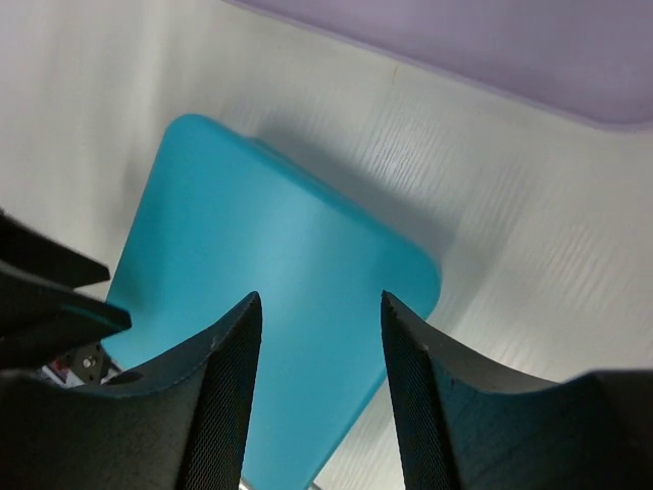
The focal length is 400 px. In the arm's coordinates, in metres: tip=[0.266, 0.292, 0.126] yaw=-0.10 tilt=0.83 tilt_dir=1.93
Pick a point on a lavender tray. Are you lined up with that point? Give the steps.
Lavender tray: pixel (576, 56)
Spot straight below the gripper: (367, 273)
Error right in the picture ≈ 0.089 m
Error up in the picture ≈ 0.106 m
Picture right, in the arm's axes = (cos(yaw), sin(yaw)) = (cos(-0.10), sin(-0.10)) = (0.995, -0.100)
Picture up, in the arm's axes = (-sin(yaw), cos(yaw)) = (0.100, 0.995)
Move = error right * picture right + error up * picture up = 0.089 * (0.995, -0.100) + 0.106 * (0.100, 0.995) = (0.099, 0.097) m
Goal = tip + move = (0.266, 0.292) + (0.099, 0.097) = (0.365, 0.389) m
Length of the move = sqrt(0.099^2 + 0.097^2) = 0.139 m
Lined up (within 0.02 m)? 0.139 >= 0.02, so no
